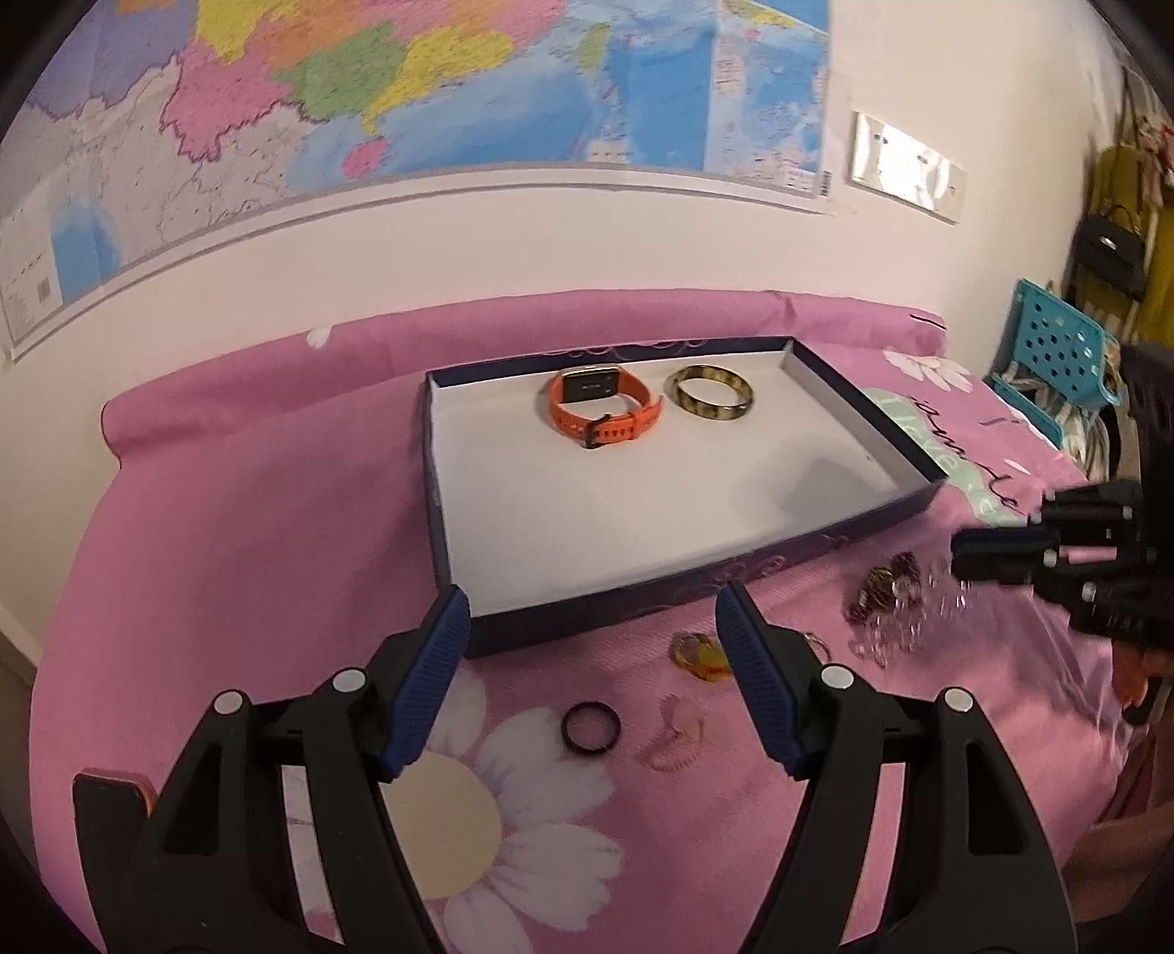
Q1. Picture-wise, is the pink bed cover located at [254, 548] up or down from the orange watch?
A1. Down

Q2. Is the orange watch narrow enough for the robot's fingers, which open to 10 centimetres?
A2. Yes

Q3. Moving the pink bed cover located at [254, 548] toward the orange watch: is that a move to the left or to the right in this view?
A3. Right

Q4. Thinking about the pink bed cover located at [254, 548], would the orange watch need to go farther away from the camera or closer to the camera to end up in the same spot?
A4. Closer

